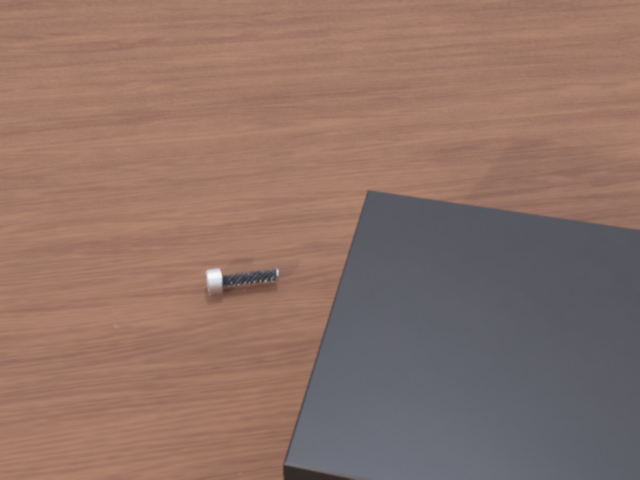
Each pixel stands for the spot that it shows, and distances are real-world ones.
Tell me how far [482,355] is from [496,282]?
4.2 cm

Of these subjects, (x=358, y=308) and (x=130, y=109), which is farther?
(x=130, y=109)

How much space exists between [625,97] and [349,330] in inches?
17.30

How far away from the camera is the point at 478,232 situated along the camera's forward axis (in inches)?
13.76

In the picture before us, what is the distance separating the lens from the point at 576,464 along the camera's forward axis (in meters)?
0.257

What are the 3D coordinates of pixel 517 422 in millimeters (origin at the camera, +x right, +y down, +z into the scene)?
(68, 63, 270)

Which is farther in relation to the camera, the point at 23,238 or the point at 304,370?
the point at 23,238

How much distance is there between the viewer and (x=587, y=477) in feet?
0.831

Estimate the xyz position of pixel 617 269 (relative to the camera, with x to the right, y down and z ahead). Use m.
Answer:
(0.126, 0.012, 0.332)

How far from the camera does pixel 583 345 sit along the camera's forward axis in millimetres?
298

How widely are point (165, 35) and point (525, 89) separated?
32.3 cm

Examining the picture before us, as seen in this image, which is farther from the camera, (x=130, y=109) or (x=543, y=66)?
(x=543, y=66)

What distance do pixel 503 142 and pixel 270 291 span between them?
233mm

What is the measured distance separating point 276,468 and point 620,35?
1.831ft

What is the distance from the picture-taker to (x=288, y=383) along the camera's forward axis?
1.321 ft

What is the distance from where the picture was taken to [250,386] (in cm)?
40.1

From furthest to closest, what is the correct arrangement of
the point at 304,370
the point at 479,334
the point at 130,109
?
1. the point at 130,109
2. the point at 304,370
3. the point at 479,334

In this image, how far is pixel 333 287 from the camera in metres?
0.459

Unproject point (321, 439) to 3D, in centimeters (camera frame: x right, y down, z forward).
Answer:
(0.1, 6.7, 26.3)

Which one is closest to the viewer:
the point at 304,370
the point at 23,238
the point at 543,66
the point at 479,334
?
the point at 479,334

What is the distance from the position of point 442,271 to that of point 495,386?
0.206 ft

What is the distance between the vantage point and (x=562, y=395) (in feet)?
0.915

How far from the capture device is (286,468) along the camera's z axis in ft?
0.843
